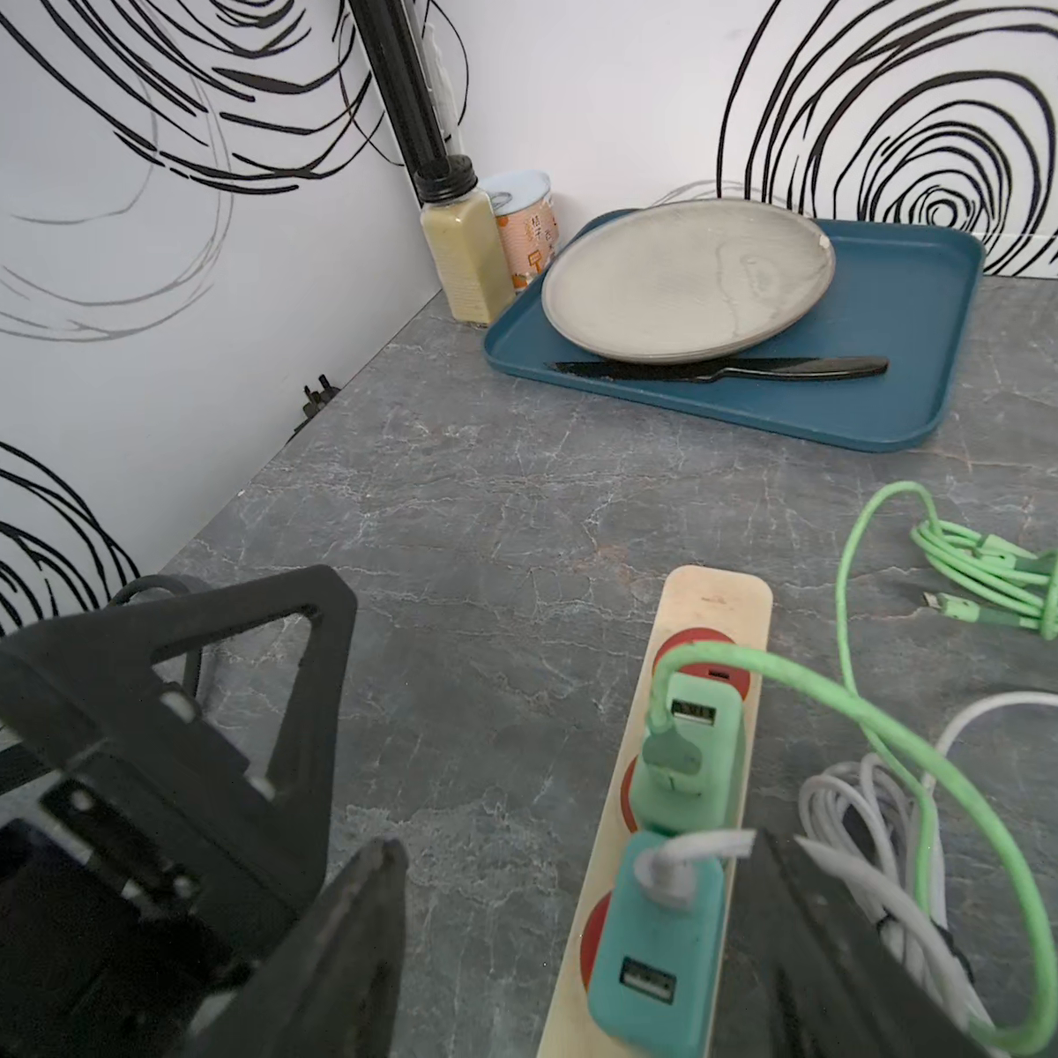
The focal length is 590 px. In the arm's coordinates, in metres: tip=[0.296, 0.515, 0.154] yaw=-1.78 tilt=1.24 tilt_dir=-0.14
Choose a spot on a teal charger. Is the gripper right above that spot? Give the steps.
Teal charger: pixel (653, 951)
Where the gripper would land: (628, 946)
Error right in the image ≈ 0.005 m
Error up in the image ≈ -0.001 m
Image right, in the arm's axes = (cos(yaw), sin(yaw)) = (cos(-1.78), sin(-1.78)) = (-0.208, -0.978)
Image up, in the arm's axes = (-sin(yaw), cos(yaw)) = (0.978, -0.208)
Move = error right × image right + error up × image up = 0.005 × (-0.208, -0.978) + (-0.001) × (0.978, -0.208) = (-0.002, -0.005) m
Target = tip + move = (0.296, 0.515) + (-0.002, -0.005) = (0.294, 0.510) m
Length of the move = √((-0.002)² + (-0.005)²) = 0.005 m
Lined up (within 0.02 m)? 0.005 < 0.02, so yes
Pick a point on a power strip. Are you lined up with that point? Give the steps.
Power strip: pixel (714, 613)
Where the gripper would land: (628, 946)
Error right in the image ≈ 0.035 m
Error up in the image ≈ 0.117 m
Image right, in the arm's axes = (cos(yaw), sin(yaw)) = (cos(-1.78), sin(-1.78)) = (-0.208, -0.978)
Image up, in the arm's axes = (-sin(yaw), cos(yaw)) = (0.978, -0.208)
Move = error right × image right + error up × image up = 0.035 × (-0.208, -0.978) + 0.117 × (0.978, -0.208) = (0.107, -0.059) m
Target = tip + move = (0.296, 0.515) + (0.107, -0.059) = (0.403, 0.456) m
Length of the move = √(0.107² + (-0.059)²) = 0.122 m
Lined up (within 0.02 m)? 0.122 ≥ 0.02, so no
